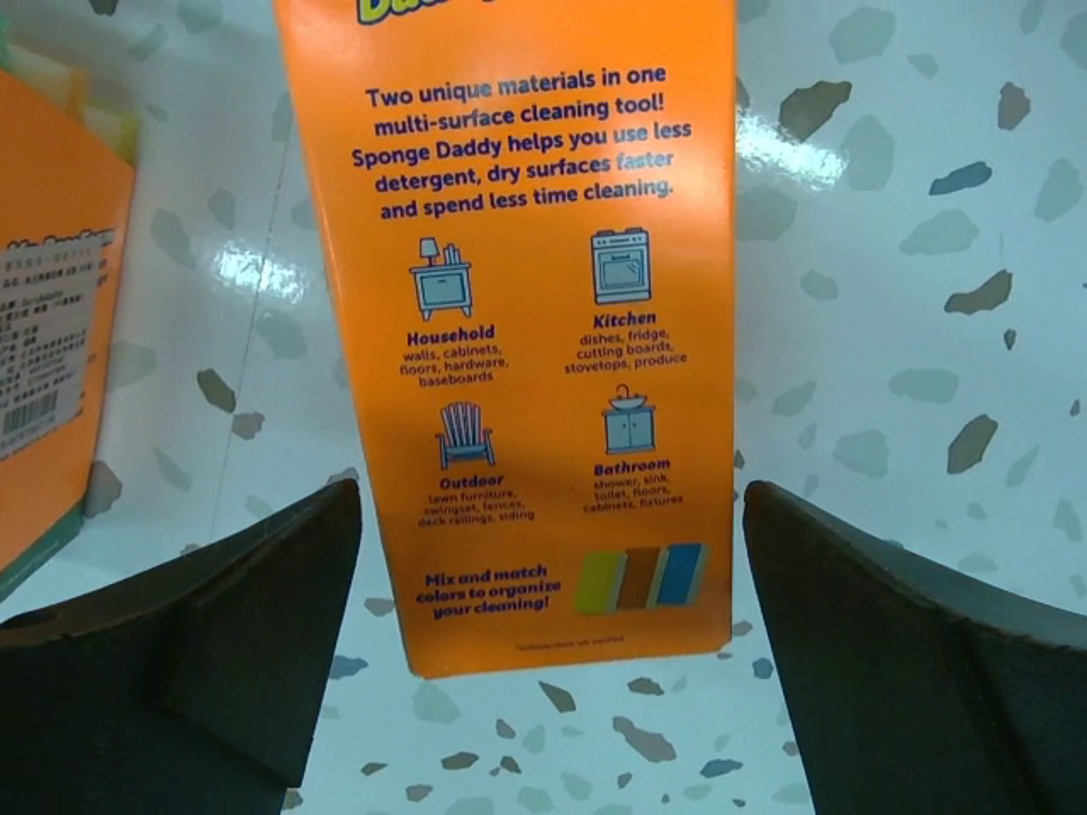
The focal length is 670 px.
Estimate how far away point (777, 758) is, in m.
0.253
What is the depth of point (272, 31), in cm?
15.7
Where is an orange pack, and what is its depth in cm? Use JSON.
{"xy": [518, 157], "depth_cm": 10.7}
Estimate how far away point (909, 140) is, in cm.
17.1
